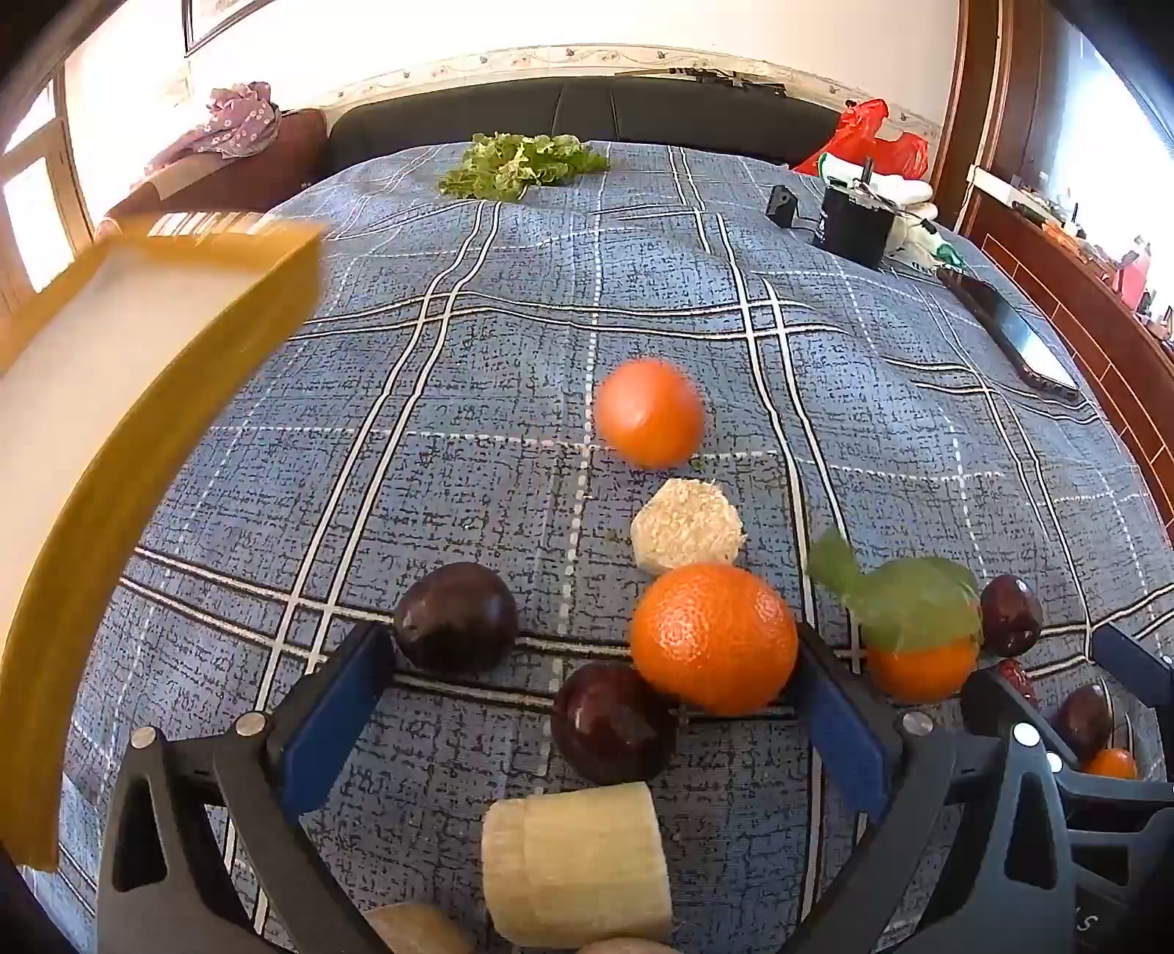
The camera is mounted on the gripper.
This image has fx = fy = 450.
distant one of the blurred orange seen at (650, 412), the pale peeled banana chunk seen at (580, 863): The blurred orange.
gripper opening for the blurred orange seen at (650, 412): 3.5 cm.
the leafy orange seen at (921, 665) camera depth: 8.3 cm.
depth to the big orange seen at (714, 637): 8.0 cm.
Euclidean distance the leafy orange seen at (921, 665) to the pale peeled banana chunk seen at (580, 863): 9.1 cm.
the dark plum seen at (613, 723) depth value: 8.0 cm.
